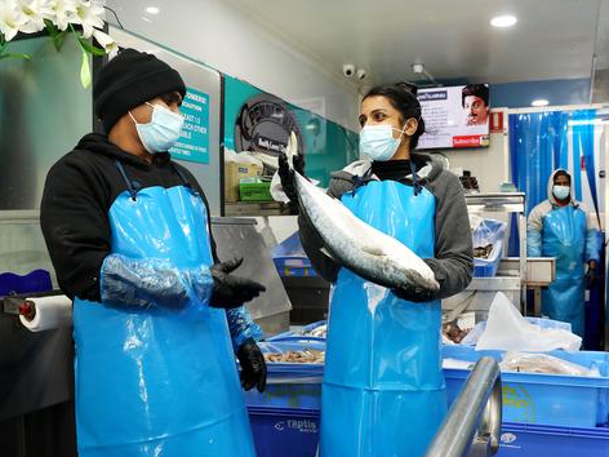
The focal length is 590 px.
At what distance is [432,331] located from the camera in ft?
5.47

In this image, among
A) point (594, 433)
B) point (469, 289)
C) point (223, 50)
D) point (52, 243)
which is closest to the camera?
point (52, 243)

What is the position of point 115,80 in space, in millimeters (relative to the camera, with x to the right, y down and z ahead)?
(-455, -357, 1473)

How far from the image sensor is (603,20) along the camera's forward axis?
15.1ft

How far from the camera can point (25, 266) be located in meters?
2.14

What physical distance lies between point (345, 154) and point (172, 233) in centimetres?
549

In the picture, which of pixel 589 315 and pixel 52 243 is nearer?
pixel 52 243

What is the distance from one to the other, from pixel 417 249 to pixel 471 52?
15.9 feet

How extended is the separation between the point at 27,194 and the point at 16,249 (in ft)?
0.76

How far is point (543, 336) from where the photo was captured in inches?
77.6

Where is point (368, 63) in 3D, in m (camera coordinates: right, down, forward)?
(0.70, -1.80, 6.46)

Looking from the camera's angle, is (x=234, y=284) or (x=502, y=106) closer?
(x=234, y=284)

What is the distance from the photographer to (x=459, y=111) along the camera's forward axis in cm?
688

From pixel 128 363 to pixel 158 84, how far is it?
26.2 inches

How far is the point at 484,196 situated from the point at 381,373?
6.48 ft

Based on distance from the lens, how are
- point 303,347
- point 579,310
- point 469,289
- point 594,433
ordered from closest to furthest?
point 594,433, point 303,347, point 469,289, point 579,310

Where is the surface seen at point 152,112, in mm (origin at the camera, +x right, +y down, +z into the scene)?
(-367, -281, 1479)

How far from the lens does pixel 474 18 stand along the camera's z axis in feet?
16.0

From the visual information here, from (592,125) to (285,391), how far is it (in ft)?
19.7

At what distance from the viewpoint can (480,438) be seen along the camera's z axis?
1.23m

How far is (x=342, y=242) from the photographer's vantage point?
4.90 feet

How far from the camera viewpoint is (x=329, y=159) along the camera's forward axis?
6.23 m
